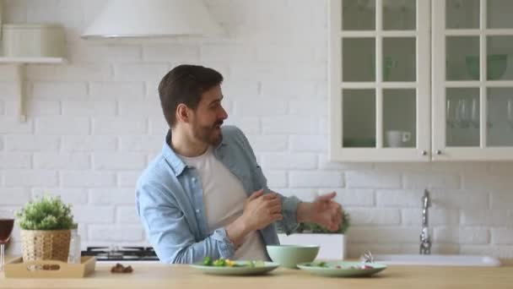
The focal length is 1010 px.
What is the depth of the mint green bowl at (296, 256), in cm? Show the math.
Edges: (266, 249), (319, 249)
Actual size ≈ 16.0 cm
Size in pixels = 319 - 266 = 53 px
Distance = focal length · actual size / size in pixels = 1010 · 16.0 / 53 = 304.9 cm
